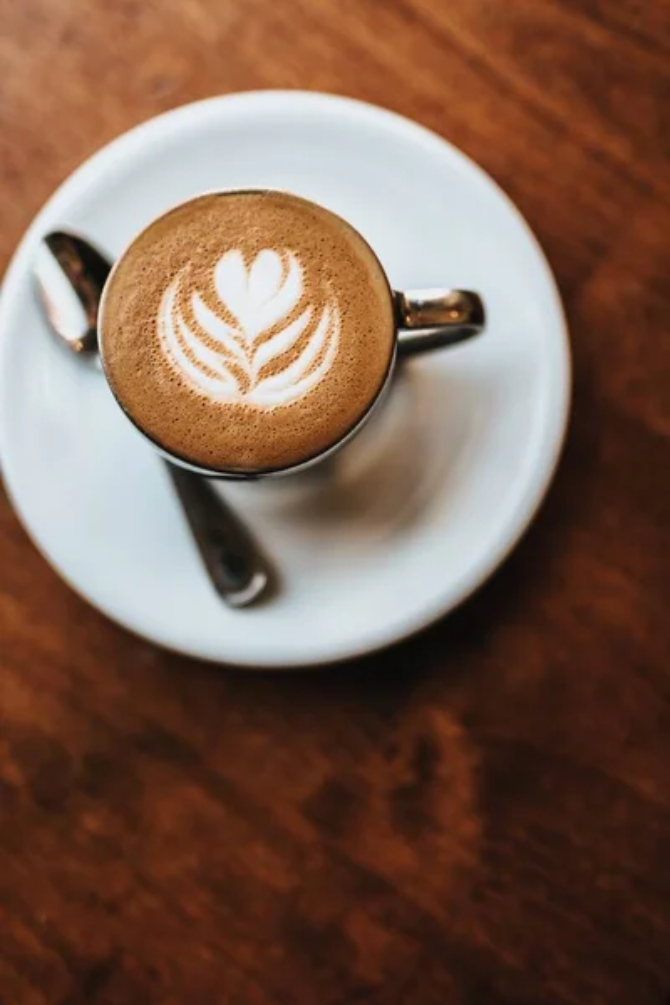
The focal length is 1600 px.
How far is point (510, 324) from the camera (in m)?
0.485
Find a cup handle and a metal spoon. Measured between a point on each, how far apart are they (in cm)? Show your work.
Cup handle: at (436, 319), depth ≈ 45.7 cm
Metal spoon: at (195, 493), depth ≈ 49.1 cm
Difference in the image plane ≈ 8.7 cm
Depth difference = 49.1 - 45.7 = 3.4 cm
Straight-line distance = √(difference in the image plane² + depth difference²) = √(8.7² + 3.4²) = 9.3 cm
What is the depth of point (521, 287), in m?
0.484
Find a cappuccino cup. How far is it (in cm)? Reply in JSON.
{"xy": [260, 334], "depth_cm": 46.6}
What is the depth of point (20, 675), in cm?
51.6
